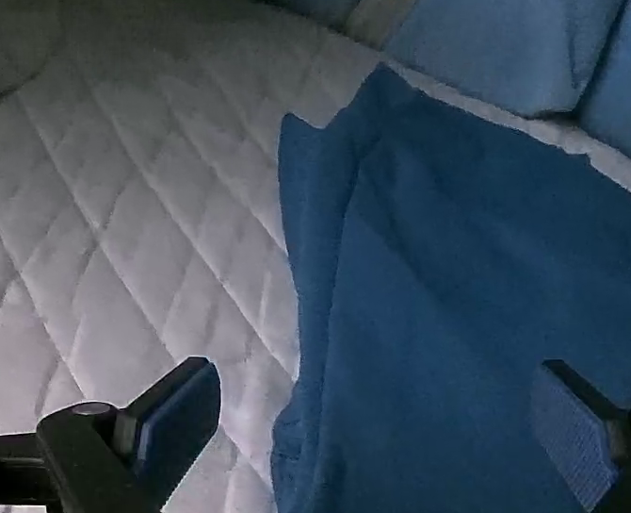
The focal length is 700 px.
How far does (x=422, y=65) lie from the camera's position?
55.2 centimetres

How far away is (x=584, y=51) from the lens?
0.533 meters

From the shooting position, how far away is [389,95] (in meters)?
0.426

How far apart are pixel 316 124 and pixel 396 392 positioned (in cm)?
23.1

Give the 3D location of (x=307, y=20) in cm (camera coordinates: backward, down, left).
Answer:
(-53.9, -18.9, 0.8)

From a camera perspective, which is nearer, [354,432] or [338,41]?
[354,432]

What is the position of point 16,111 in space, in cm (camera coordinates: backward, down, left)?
(-34.2, -7.4, 16.0)

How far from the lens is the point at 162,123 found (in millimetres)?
386

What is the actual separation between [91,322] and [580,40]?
1.476ft

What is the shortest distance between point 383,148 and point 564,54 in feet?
0.786

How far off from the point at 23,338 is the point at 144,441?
0.173 m

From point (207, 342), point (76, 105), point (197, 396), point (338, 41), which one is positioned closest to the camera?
point (197, 396)

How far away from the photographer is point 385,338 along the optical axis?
0.285m

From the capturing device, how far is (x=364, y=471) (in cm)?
24.0

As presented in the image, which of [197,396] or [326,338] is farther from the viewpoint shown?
[326,338]

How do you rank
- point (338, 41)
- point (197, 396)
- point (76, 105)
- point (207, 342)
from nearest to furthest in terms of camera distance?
point (197, 396) < point (207, 342) < point (76, 105) < point (338, 41)

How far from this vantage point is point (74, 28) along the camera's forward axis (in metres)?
0.412

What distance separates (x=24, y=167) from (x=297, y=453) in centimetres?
18.9

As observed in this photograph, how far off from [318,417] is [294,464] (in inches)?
0.79

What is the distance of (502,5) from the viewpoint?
1.675ft

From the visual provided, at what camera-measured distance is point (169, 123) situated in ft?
1.277

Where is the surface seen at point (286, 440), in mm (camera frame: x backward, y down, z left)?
(-256, 69, 11)

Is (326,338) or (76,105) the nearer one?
(326,338)
